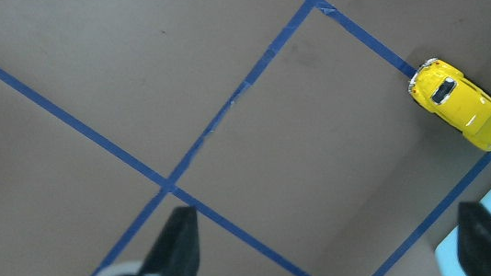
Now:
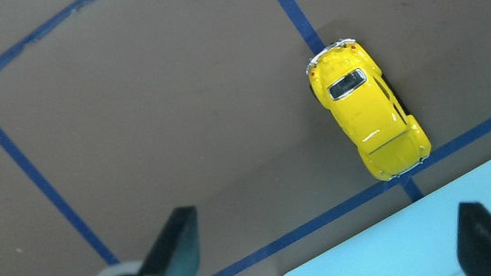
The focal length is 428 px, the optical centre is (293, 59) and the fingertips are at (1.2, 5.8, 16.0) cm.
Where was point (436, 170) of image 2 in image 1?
out of view
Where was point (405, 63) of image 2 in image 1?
[476, 61]
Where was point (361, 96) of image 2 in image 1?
[457, 95]
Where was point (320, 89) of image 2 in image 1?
[424, 100]
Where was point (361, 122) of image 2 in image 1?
[463, 113]
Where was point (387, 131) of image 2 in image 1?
[483, 113]
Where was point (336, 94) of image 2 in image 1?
[438, 100]
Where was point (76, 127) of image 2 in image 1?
[254, 184]
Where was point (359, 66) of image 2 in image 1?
[447, 75]
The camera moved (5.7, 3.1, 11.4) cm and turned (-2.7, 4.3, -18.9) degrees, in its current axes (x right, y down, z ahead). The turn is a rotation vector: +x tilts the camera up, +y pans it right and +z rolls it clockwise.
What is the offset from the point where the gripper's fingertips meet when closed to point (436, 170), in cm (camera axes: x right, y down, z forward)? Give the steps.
In image 1: out of view, so can't triangulate
Depth ≈ 32.9 cm
Right of the camera = (x - centre x) * depth / focal length = (436 - 293) * 32.9 / 428 = 11.0 cm
Down from the camera = (y - centre y) * depth / focal length = (170 - 59) * 32.9 / 428 = 8.5 cm
Offset = (right, down, depth) - fingertips = (11.0, 8.5, 32.9) - (1.2, 5.8, 16.0) = (9.8, 2.7, 16.9) cm
Is that point where the fingertips would close? no
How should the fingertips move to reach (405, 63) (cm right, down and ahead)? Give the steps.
In image 1: (476, 61)
Lens distortion: small
With the camera's turn undone = (476, 61) rotated by (2.7, -4.3, 18.9) degrees = (432, 94)
Parallax in y = 94 - 63 = 31 px
Pixels from centre = 94 - 59 = 35 px
Depth = (focal length * move down - pixels from centre * move ahead) / parallax = (428 * 3.1 - 35 * 11.4) / 31 = (1326.8 - 399) / 31 = 927.8 / 31 = 29.9 cm
Right of the camera = (x - centre x) * depth / focal length = (405 - 293) * 29.9 / 428 = 7.8 cm
Down from the camera = (y - centre y) * depth / focal length = (63 - 59) * 29.9 / 428 = 0.3 cm
Offset = (right, down, depth) - fingertips = (7.8, 0.3, 29.9) - (1.2, 5.8, 16.0) = (6.6, -5.5, 13.9) cm
Is that point where the fingertips would close? no
